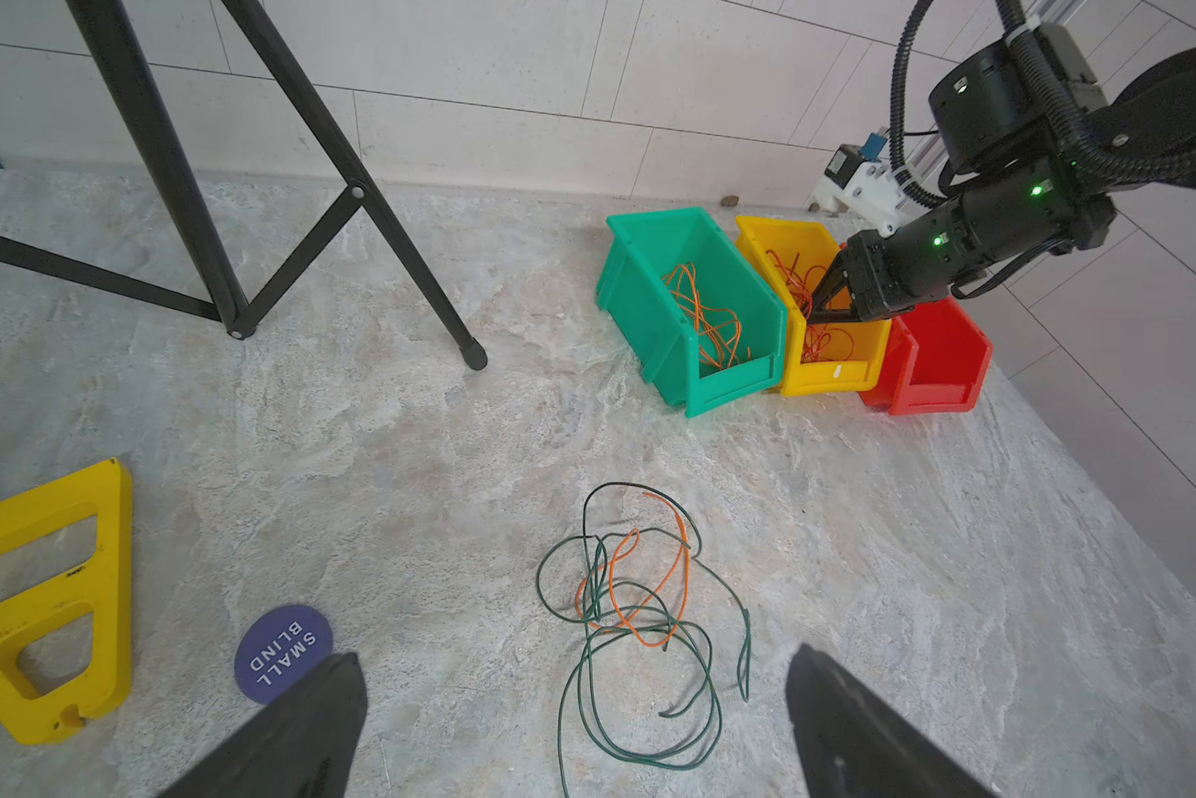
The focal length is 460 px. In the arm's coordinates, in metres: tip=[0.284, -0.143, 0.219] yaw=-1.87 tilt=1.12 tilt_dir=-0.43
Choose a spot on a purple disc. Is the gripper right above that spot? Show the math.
Purple disc: at (283, 652)
Where the gripper would land: (482, 730)
Offset right in the picture ≈ -0.114 m
Offset up in the picture ≈ 0.033 m
Picture right, in the arm's axes = (cos(yaw), sin(yaw)) = (cos(-1.87), sin(-1.87)) = (-0.295, -0.956)
Picture up, in the arm's axes = (-sin(yaw), cos(yaw)) = (0.956, -0.295)
Move = offset right × picture right + offset up × picture up = -0.114 × (-0.295, -0.956) + 0.033 × (0.956, -0.295) = (0.065, 0.099) m
Goal = tip + move = (0.284, -0.143) + (0.065, 0.099) = (0.349, -0.044) m
Distance to move = √(0.065² + 0.099²) = 0.118 m
Lined up (within 0.02 m)? 0.118 ≥ 0.02, so no
